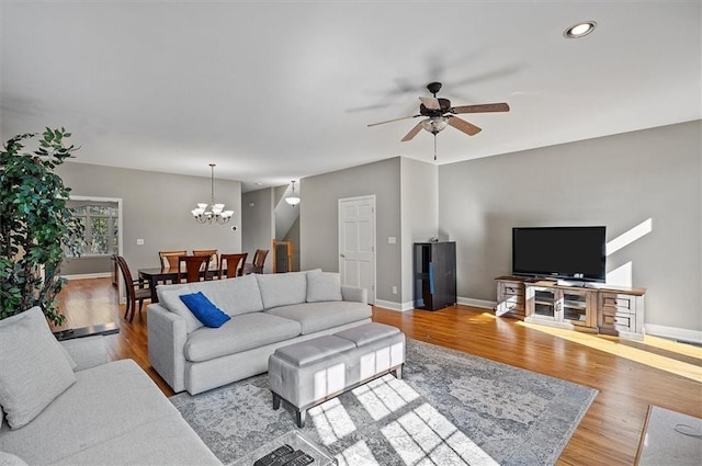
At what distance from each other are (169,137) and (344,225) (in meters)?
3.43

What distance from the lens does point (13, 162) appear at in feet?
8.41

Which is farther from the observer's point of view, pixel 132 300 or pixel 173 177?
pixel 173 177

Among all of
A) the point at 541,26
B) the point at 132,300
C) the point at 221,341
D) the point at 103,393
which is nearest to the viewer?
the point at 103,393

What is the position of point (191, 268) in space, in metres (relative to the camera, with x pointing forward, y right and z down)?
(5.10, -2.35, 0.52)

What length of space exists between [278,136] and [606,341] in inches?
192

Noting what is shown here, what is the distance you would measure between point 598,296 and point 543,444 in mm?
3118

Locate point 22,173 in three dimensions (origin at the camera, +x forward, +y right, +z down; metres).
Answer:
(2.58, -2.45, -0.44)

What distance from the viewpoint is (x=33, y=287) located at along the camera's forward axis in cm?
277

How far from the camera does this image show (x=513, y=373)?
3234 millimetres

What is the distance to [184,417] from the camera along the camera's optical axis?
8.13ft

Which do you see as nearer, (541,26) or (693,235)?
(541,26)

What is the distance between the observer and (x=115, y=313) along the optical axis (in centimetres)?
562

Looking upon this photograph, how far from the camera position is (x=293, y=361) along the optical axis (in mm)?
2420

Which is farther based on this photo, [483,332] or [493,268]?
[493,268]

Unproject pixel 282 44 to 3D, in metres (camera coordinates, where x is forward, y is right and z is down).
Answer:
(2.43, -0.48, -1.33)

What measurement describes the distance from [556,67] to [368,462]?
319cm

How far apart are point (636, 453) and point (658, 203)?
11.9ft

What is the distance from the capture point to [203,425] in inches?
93.3

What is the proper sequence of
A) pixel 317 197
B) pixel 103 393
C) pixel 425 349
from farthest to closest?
pixel 317 197
pixel 425 349
pixel 103 393

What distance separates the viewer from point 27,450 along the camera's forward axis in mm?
1389

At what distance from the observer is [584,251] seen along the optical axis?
4.79 m

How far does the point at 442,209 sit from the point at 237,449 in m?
5.44
